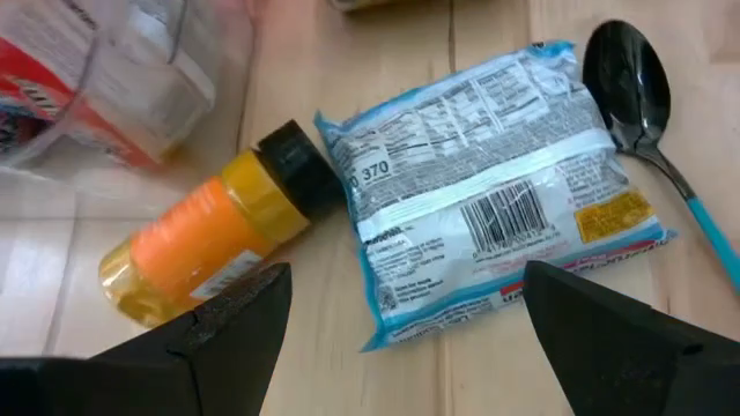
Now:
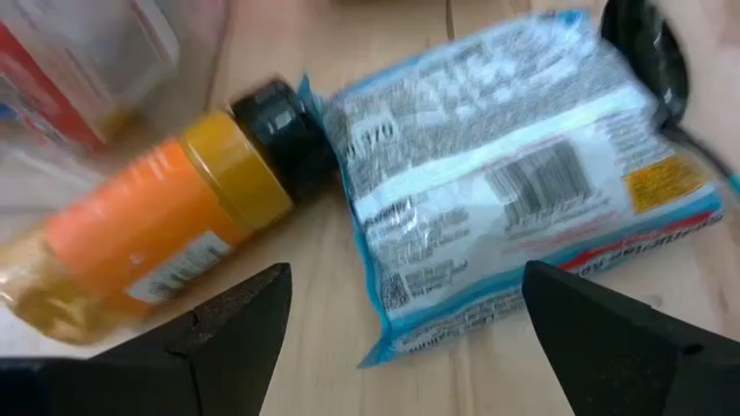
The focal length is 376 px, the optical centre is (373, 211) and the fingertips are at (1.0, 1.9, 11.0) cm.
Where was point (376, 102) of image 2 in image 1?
[376, 136]
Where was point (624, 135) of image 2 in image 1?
[581, 176]
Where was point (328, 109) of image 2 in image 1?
[337, 140]
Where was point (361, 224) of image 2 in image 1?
[362, 242]
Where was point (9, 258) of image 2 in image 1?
[109, 268]
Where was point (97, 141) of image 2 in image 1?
[157, 166]
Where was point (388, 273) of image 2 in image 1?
[382, 283]
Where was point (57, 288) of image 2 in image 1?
[143, 292]
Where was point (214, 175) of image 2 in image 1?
[246, 206]
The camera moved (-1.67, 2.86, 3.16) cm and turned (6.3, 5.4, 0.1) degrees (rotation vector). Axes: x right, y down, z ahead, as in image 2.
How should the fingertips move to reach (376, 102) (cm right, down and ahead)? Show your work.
In image 1: (376, 136)
Lens distortion: small
Corrected for the turn = (376, 136) rotated by (-6.3, -5.4, -0.1) degrees = (341, 178)
Shift in y = 178 - 102 = 76 px
Pixels from centre = 178 - 211 = -33 px
Depth = (focal length · move down - pixels from centre · move ahead) / shift = (376 · 2.86 - (-33) · 3.16) / 76 = (1075.36 - (-104.28)) / 76 = 1179.64 / 76 = 15.5 cm
Right of the camera = (x - centre x) · depth / focal length = (376 - 373) · 15.5 / 376 = 0.1 cm
Down from the camera = (y - centre y) · depth / focal length = (102 - 211) · 15.5 / 376 = -4.5 cm
Offset = (right, down, depth) - fingertips = (0.1, -4.5, 15.5) - (1.0, 1.9, 11.0) = (-0.9, -6.4, 4.5) cm
Between the fingers? no
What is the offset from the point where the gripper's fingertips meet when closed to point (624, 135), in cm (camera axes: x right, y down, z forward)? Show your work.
In image 1: (581, 176)
Lens distortion: small
Corrected for the turn = (581, 176) rotated by (-6.3, -5.4, -0.1) degrees = (536, 218)
Shift in x = 536 - 624 = -88 px
Pixels from centre = 536 - 373 = 163 px
Depth = (focal length · move right - pixels from centre · move ahead) / shift = (376 · (-1.67) - 163 · 3.16) / (-88) = (-627.92 - 515.08) / (-88) = -1143 / (-88) = 13.0 cm
Right of the camera = (x - centre x) · depth / focal length = (624 - 373) · 13.0 / 376 = 8.7 cm
Down from the camera = (y - centre y) · depth / focal length = (135 - 211) · 13.0 / 376 = -2.6 cm
Offset = (right, down, depth) - fingertips = (8.7, -2.6, 13.0) - (1.0, 1.9, 11.0) = (7.7, -4.5, 2.0) cm
Between the fingers? no
